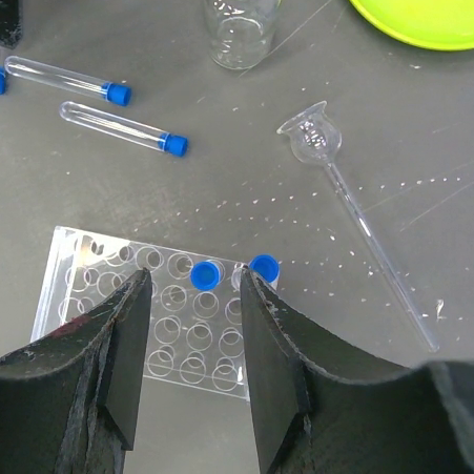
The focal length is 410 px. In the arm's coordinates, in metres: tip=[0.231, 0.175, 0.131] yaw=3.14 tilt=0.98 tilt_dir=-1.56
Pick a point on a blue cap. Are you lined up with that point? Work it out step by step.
Blue cap: at (204, 274)
Spot straight below the gripper: (197, 279)
Offset right in the image ≈ 0.003 m
Offset up in the image ≈ 0.002 m
Image right, in the arm's axes = (cos(yaw), sin(yaw)) = (cos(3.14), sin(3.14)) = (-1.000, 0.002)
Image up, in the arm's axes = (-sin(yaw), cos(yaw)) = (-0.002, -1.000)
Move = offset right * image right + offset up * image up = 0.003 * (-1.000, 0.002) + 0.002 * (-0.002, -1.000) = (-0.003, -0.002) m
Goal = tip + move = (0.231, 0.175) + (-0.003, -0.002) = (0.228, 0.173) m
Length of the move = sqrt((-0.003)^2 + (-0.002)^2) = 0.004 m
Lined up (within 0.02 m)? 0.004 < 0.02, so yes
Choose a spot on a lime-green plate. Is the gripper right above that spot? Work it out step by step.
Lime-green plate: at (431, 8)
Spot straight below the gripper: (197, 279)
Offset right in the image ≈ 0.154 m
Offset up in the image ≈ 0.178 m
Image right, in the arm's axes = (cos(yaw), sin(yaw)) = (cos(3.14), sin(3.14)) = (-1.000, 0.002)
Image up, in the arm's axes = (-sin(yaw), cos(yaw)) = (-0.002, -1.000)
Move = offset right * image right + offset up * image up = 0.154 * (-1.000, 0.002) + 0.178 * (-0.002, -1.000) = (-0.154, -0.178) m
Goal = tip + move = (0.231, 0.175) + (-0.154, -0.178) = (0.077, -0.003) m
Length of the move = sqrt((-0.154)^2 + (-0.178)^2) = 0.235 m
Lined up (within 0.02 m)? 0.235 >= 0.02, so no
